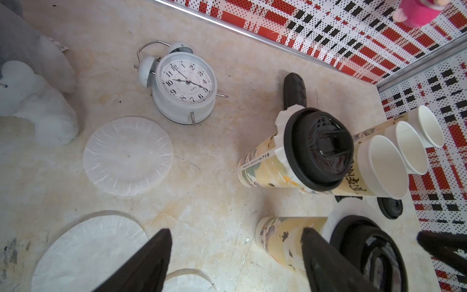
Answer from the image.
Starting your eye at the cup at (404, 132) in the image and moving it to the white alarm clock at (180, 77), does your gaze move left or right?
left
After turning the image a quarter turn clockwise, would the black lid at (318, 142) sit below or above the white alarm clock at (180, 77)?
below
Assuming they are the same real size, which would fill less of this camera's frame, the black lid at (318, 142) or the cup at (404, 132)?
the cup
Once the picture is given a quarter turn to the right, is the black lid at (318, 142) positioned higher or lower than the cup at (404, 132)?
higher
